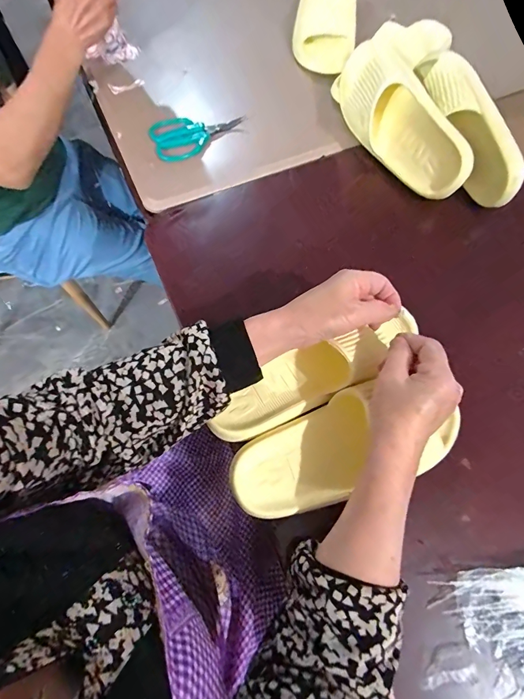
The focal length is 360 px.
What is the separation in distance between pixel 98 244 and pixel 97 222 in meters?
0.05

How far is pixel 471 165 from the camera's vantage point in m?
0.49

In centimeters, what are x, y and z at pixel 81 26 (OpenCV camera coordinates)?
(-27.2, -48.6, 54.6)

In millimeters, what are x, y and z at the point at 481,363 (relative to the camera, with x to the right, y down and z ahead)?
(313, 20, 518)

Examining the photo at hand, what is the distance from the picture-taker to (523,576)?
353 millimetres

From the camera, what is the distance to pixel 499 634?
34.4 centimetres

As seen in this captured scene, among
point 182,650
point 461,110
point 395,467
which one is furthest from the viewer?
point 461,110

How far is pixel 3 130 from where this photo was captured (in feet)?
1.75

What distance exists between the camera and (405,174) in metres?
0.55

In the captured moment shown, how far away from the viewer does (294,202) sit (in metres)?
0.56

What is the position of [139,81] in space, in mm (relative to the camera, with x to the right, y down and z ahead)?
(-209, -459, 620)

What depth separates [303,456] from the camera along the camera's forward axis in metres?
0.40

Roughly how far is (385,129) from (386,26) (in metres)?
0.22

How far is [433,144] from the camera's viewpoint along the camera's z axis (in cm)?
51.7

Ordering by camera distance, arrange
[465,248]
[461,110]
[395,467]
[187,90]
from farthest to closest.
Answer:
1. [187,90]
2. [465,248]
3. [461,110]
4. [395,467]

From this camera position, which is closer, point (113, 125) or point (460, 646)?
point (460, 646)

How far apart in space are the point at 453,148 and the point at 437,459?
16.52 inches

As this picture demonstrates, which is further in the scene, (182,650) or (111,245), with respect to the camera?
(111,245)

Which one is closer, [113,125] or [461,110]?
[461,110]

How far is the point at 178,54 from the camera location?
2.101ft

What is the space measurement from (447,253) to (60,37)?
2.191 ft

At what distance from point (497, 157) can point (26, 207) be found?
2.831 ft

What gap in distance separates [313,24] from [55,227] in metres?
0.65
